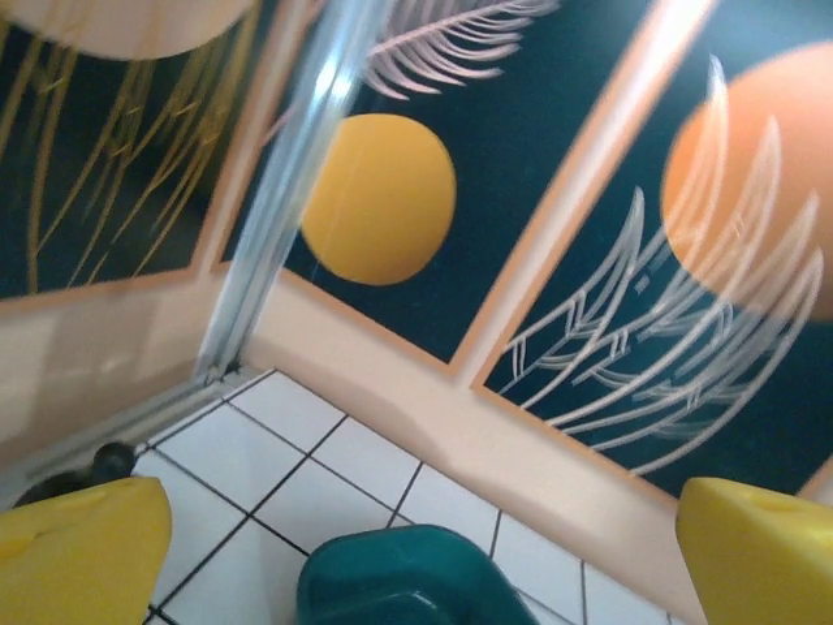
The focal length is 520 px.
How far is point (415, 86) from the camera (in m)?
0.496
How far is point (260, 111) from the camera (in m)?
0.456
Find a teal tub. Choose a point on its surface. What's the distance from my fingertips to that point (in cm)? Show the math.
Where the fingertips would meet: pixel (421, 503), depth ≈ 9.4 cm
Teal tub: pixel (404, 580), depth ≈ 38.9 cm
Ahead = object depth - fingertip depth = 38.9 - 9.4 = 29.5 cm
Right of the fingertips ≈ -0.9 cm
Down from the fingertips ≈ 16.7 cm
Distance = √(ahead² + right² + down²) = √(29.5² + (-0.9)² + 16.7²) = 33.9 cm
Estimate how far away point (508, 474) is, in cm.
56.0
